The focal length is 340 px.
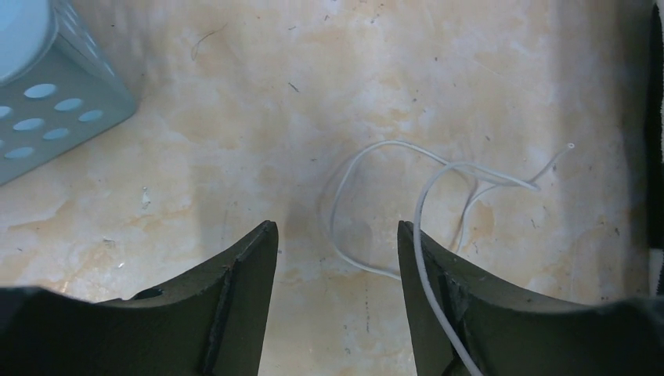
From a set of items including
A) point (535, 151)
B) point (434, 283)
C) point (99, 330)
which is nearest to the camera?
point (99, 330)

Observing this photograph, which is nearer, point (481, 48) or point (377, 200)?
point (377, 200)

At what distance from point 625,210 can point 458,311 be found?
0.195 metres

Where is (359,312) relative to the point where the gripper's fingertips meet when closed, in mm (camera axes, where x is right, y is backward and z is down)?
(11, -22, 43)

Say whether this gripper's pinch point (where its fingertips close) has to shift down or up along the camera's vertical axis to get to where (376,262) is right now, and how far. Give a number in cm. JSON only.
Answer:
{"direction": "down", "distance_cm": 1.9}

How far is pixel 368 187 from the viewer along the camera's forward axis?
0.586ft

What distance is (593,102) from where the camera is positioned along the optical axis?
208 mm

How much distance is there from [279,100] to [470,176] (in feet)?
0.369

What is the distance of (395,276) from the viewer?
0.578 feet

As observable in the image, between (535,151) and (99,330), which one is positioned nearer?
(99,330)

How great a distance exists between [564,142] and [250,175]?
184 millimetres

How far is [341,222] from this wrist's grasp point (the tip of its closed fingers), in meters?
0.025

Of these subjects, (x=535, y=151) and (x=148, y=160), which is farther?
(x=535, y=151)

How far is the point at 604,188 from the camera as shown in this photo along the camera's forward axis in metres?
0.203

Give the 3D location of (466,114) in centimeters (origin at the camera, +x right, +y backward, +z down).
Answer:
(7.4, -19.3, -4.2)

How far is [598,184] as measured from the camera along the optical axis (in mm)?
202

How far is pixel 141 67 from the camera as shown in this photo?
166 millimetres

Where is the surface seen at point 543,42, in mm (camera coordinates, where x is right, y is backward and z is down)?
(127, -207, -90)

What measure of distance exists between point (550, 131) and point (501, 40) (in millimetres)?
62

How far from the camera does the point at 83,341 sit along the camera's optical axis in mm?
41

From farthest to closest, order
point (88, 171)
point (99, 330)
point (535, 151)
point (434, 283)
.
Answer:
point (535, 151)
point (88, 171)
point (434, 283)
point (99, 330)

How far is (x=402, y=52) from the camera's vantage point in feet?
0.624

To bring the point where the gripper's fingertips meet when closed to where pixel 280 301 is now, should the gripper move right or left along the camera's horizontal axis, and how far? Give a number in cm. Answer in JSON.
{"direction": "left", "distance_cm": 2.8}

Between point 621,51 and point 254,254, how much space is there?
259 millimetres

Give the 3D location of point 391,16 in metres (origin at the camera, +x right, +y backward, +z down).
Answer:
(0.030, -0.192, -0.098)

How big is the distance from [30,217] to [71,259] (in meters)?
0.026

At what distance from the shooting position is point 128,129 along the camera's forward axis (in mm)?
162
